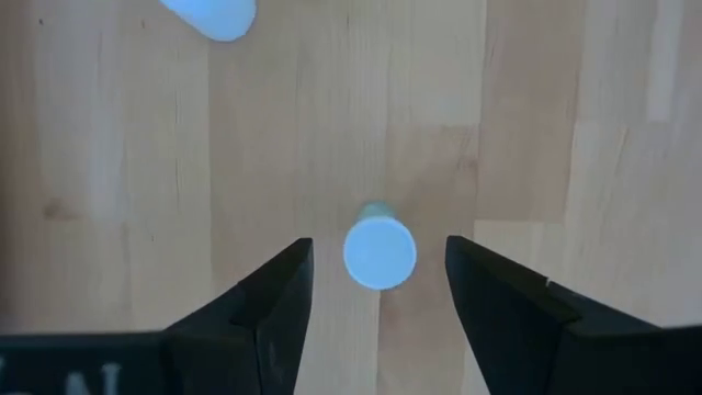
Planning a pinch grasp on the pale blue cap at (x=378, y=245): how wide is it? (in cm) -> 2.6 centimetres
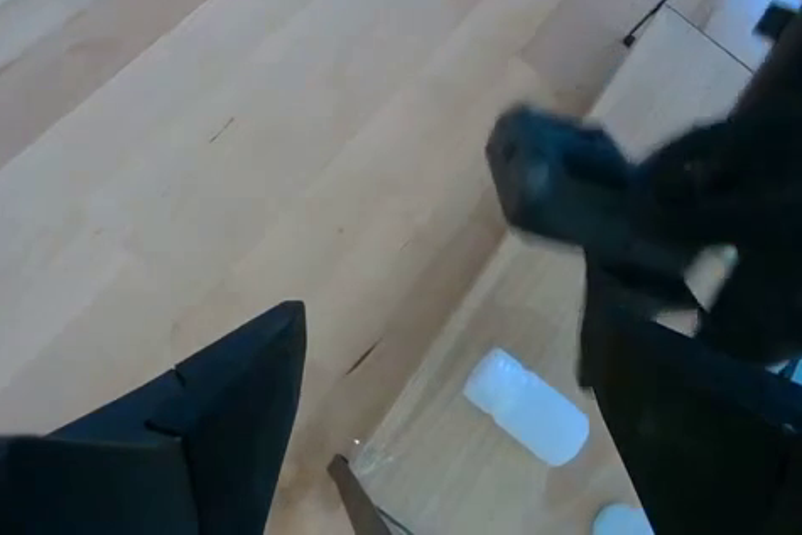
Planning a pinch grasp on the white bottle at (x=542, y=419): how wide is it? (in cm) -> 3.1 centimetres
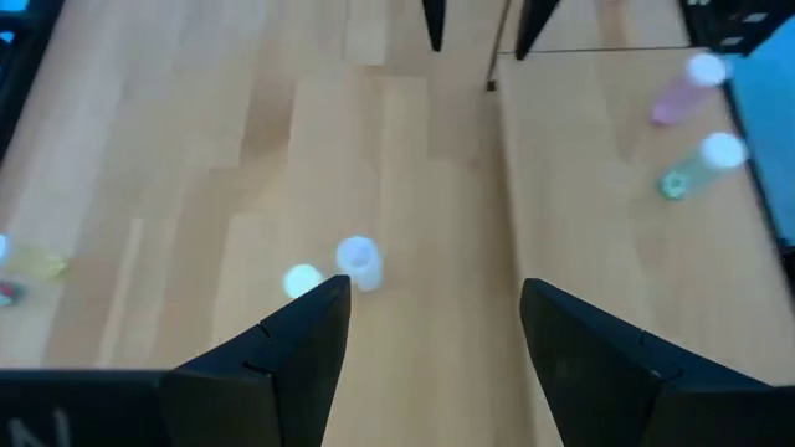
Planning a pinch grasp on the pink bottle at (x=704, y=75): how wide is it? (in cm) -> 2.6 centimetres
